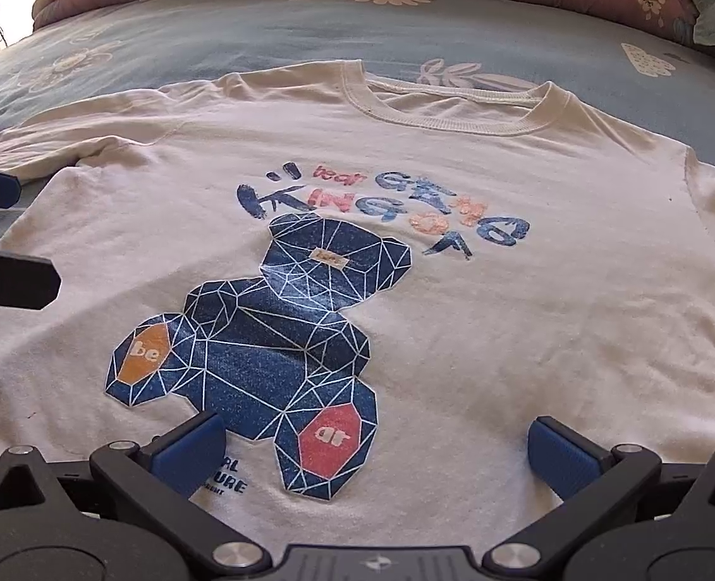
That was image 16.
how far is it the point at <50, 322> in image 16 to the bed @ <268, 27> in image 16 464 millimeters
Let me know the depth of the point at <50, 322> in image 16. 179 millimeters
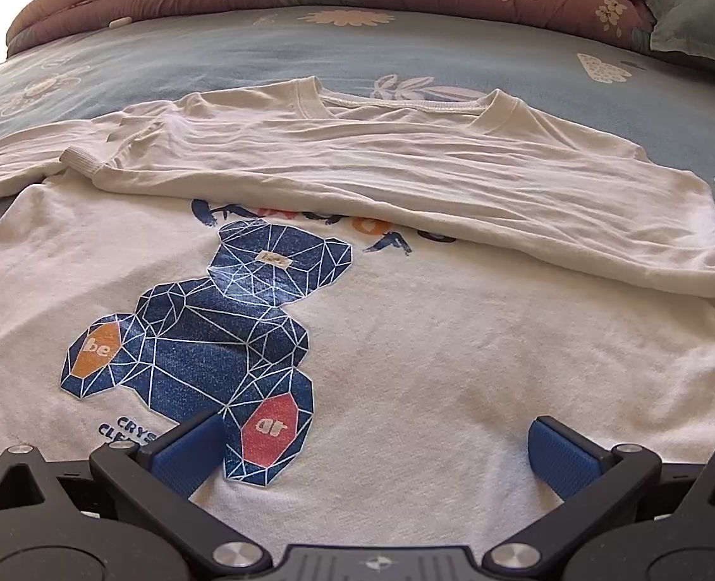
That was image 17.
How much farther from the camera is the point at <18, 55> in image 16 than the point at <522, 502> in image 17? 554 millimeters
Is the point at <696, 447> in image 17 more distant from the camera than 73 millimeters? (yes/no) yes
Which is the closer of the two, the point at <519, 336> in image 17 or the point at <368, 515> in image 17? the point at <368, 515> in image 17
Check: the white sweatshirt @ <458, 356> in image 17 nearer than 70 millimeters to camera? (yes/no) no
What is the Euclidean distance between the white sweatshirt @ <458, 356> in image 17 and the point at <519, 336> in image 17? 27 millimeters
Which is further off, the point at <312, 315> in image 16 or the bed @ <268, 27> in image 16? the bed @ <268, 27> in image 16
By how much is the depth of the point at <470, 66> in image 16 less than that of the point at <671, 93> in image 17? 60 millimeters
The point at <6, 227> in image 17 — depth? 242 millimeters
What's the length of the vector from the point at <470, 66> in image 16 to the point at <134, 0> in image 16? 957 millimeters
